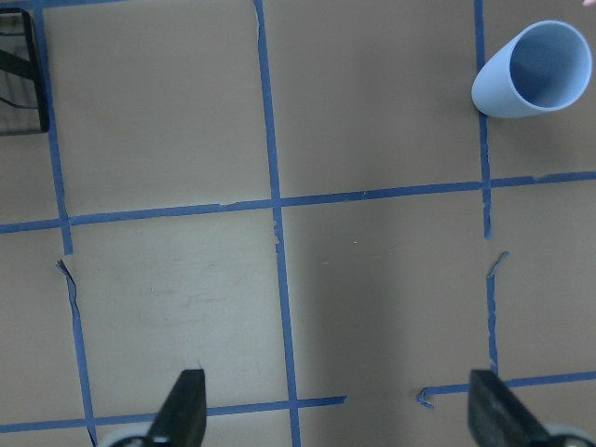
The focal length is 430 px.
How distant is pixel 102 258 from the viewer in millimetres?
495

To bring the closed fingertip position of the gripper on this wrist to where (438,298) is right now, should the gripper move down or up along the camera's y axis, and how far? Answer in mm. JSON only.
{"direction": "down", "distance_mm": 30}

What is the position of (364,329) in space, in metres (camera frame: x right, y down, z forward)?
(0.073, 0.125, 0.506)

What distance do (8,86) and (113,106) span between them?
0.114 metres

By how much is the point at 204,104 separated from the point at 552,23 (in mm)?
351

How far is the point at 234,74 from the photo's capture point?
0.480m

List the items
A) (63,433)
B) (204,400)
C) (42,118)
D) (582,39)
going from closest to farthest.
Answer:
(204,400)
(582,39)
(42,118)
(63,433)

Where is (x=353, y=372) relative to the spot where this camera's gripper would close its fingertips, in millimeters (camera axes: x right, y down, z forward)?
(49, 119, 350)

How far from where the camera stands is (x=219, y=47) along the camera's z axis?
0.477 metres

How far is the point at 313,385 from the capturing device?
0.511 metres

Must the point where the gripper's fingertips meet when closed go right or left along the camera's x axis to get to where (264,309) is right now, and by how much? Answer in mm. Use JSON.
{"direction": "left", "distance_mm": 55}

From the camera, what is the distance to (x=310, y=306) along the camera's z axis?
503 mm

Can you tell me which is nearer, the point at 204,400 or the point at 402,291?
the point at 204,400

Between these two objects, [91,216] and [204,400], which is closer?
[204,400]

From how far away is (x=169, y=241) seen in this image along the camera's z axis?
19.45 inches

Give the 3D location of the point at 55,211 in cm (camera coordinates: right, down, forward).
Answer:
(-28.1, -1.2, 48.9)

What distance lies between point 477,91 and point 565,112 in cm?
11.8

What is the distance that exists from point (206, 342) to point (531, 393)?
393mm

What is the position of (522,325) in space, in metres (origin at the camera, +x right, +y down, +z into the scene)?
(0.261, 0.122, 0.509)

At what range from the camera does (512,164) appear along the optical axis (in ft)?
1.620

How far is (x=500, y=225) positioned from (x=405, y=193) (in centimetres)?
11.7

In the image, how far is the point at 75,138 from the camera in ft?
1.583

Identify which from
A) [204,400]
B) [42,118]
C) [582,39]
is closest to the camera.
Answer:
[204,400]

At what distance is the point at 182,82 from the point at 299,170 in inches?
6.42

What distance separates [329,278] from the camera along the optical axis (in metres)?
0.501

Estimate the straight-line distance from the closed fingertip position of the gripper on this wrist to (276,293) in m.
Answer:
0.344

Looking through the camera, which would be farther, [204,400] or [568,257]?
[568,257]
